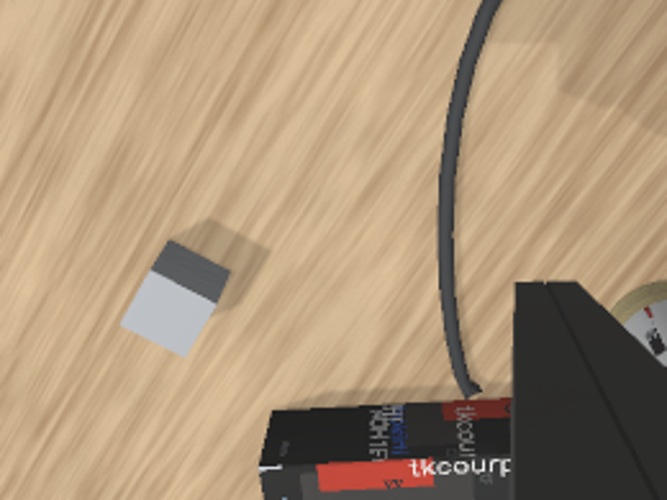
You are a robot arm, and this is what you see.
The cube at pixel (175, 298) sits 30.3 cm from the camera.
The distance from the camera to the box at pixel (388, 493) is 32.0 cm.
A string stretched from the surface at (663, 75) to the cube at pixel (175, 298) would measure 19.0 cm.
